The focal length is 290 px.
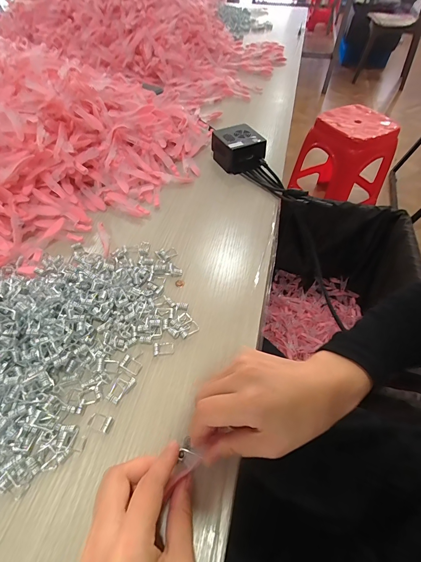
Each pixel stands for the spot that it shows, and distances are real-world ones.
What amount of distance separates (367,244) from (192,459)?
107.3 centimetres

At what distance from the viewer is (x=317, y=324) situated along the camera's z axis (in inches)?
41.49

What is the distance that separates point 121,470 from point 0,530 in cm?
11.0

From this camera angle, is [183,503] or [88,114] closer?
[183,503]

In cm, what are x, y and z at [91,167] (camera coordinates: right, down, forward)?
(-19.9, -19.0, 49.1)

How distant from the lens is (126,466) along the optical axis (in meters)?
0.22

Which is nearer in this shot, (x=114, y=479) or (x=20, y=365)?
(x=114, y=479)

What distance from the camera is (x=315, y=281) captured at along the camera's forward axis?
1273 mm

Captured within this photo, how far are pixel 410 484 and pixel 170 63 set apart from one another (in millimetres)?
944

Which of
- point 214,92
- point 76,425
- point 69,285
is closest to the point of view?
point 76,425

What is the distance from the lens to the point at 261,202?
495mm

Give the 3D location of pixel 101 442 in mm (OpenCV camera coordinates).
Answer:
(-98, 146, 265)

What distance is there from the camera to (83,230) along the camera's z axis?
43.2 centimetres

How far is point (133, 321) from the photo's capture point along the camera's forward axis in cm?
33.3

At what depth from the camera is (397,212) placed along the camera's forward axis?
0.99m

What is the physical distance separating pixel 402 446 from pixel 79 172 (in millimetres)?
582

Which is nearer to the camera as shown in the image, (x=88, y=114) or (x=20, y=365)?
(x=20, y=365)

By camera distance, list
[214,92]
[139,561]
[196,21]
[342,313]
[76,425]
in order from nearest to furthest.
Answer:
[139,561] < [76,425] < [214,92] < [196,21] < [342,313]

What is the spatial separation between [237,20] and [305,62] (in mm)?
1502

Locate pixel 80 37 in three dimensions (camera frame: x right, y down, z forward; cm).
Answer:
(-32.2, -60.2, 72.5)

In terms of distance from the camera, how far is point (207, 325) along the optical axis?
340 millimetres

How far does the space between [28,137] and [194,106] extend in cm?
39.0

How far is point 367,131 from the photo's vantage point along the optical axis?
1.32 m
